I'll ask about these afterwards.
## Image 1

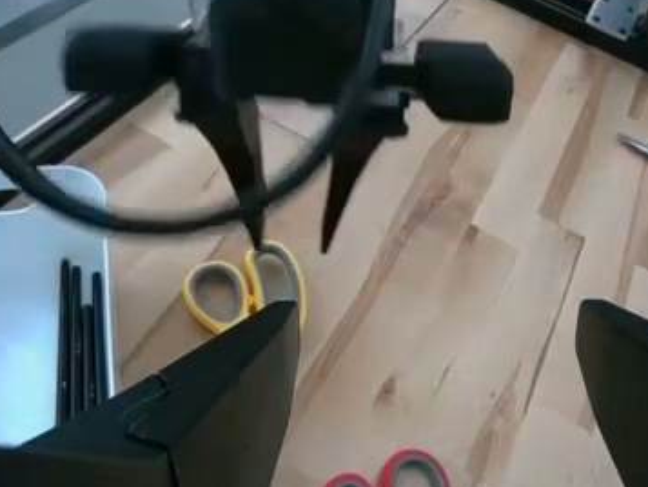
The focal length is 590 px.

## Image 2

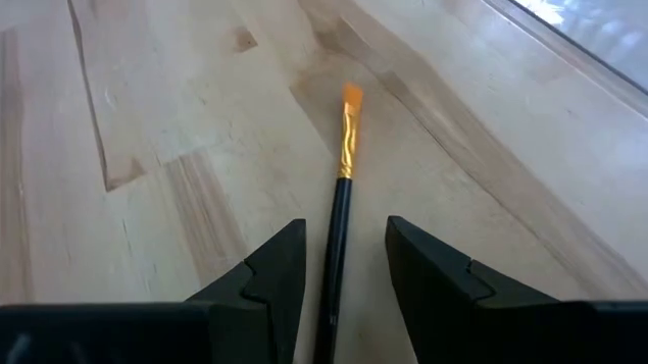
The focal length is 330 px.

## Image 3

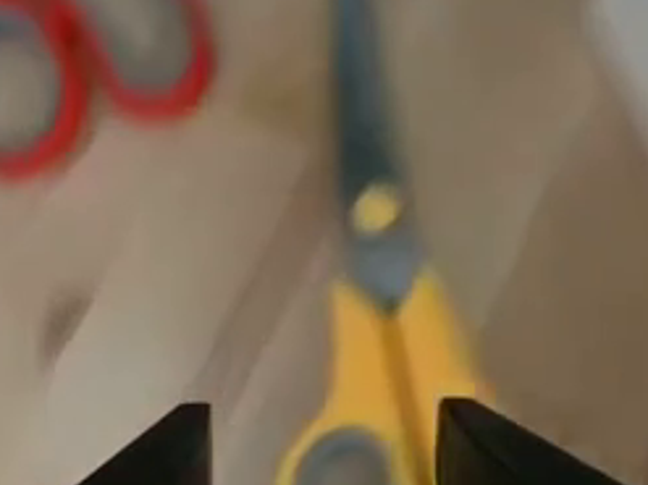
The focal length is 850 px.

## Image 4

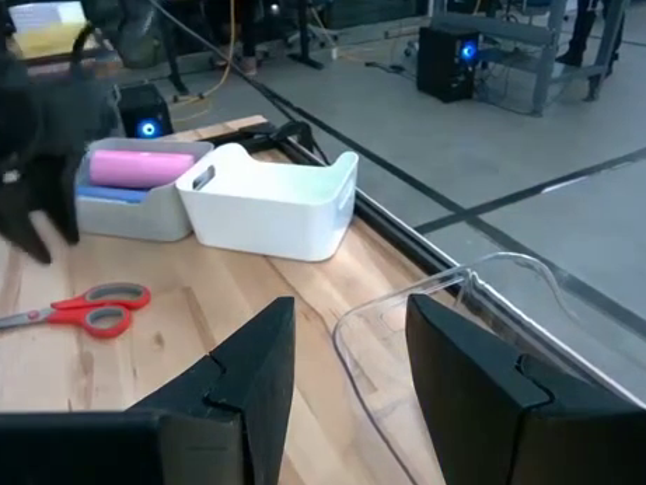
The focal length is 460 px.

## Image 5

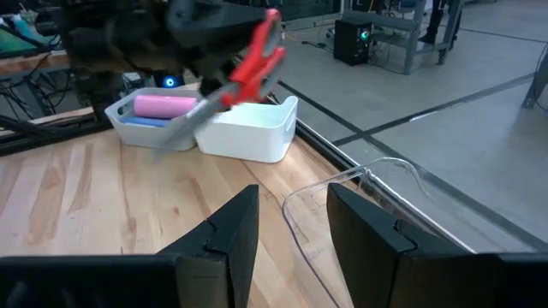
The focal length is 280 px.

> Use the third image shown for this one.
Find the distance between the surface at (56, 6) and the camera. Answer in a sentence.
The camera is 22.3cm from the surface at (56, 6).
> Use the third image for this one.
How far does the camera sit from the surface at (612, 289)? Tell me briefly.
20.8cm from the camera.
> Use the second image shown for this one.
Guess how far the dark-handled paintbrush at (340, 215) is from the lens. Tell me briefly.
Somewhere near 11.7cm.
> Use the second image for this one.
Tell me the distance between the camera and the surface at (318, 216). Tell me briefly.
12.0cm or so.
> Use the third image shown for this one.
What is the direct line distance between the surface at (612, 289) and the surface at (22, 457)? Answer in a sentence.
I get 14.7cm.
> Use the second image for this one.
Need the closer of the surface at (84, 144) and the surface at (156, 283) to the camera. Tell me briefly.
Should be the surface at (156, 283).
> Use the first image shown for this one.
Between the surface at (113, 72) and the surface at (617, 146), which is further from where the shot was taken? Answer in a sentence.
The surface at (617, 146) is further.
